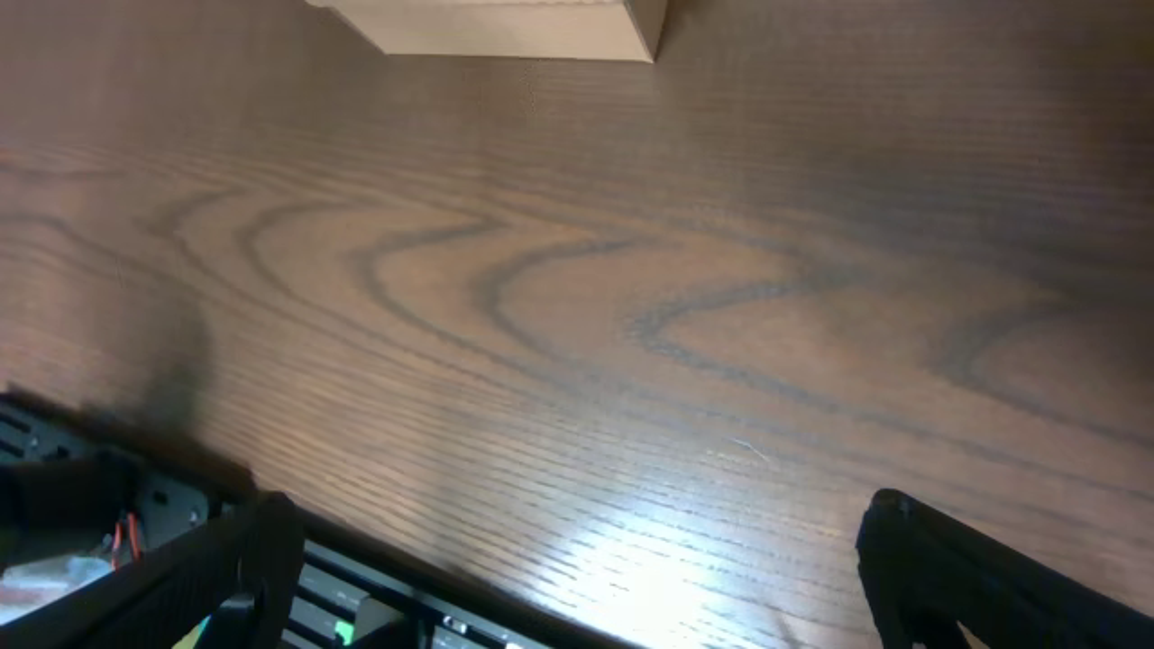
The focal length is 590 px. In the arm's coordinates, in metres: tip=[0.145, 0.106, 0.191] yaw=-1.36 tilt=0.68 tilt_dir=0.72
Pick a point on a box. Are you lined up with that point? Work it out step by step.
Box: at (603, 29)
Going straight down, the gripper lands at: (727, 457)
Offset right in the image ≈ -0.051 m
Offset up in the image ≈ 0.215 m
Image right, in the arm's axes = (cos(yaw), sin(yaw)) = (cos(-1.36), sin(-1.36)) = (0.209, -0.978)
Image up, in the arm's axes = (-sin(yaw), cos(yaw)) = (0.978, 0.209)
Move = offset right × image right + offset up × image up = -0.051 × (0.209, -0.978) + 0.215 × (0.978, 0.209) = (0.200, 0.095) m
New position = tip + move = (0.145, 0.106) + (0.200, 0.095) = (0.345, 0.201) m
Length of the move = √(0.200² + 0.095²) = 0.221 m
Lined up (within 0.02 m)? 0.221 ≥ 0.02, so no
